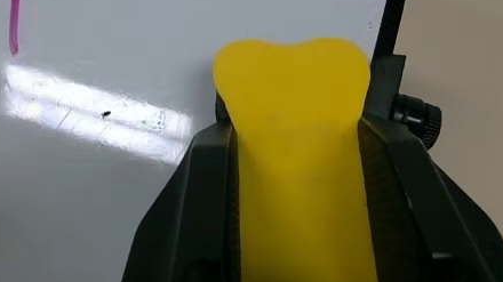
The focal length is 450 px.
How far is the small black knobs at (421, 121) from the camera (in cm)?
12.4
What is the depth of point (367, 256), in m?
0.087
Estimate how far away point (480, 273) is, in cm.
6.1
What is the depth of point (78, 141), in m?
0.127
